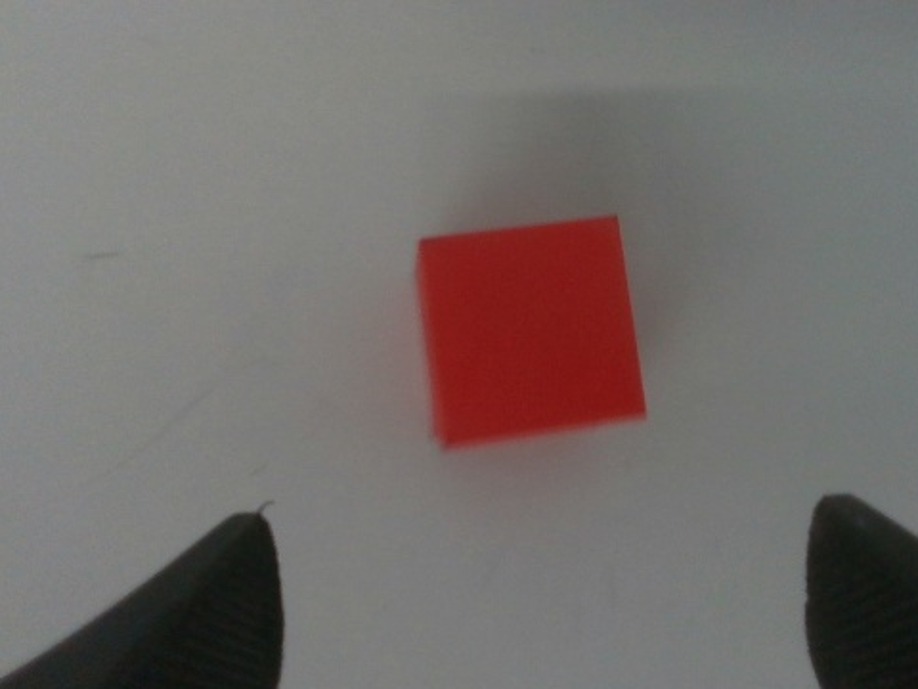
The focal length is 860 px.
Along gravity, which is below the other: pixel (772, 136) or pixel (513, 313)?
Pixel (772, 136)
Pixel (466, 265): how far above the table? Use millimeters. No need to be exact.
Around 50 millimetres
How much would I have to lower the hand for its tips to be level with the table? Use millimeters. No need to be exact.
Around 137 millimetres
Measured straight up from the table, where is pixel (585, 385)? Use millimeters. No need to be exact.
Around 51 millimetres
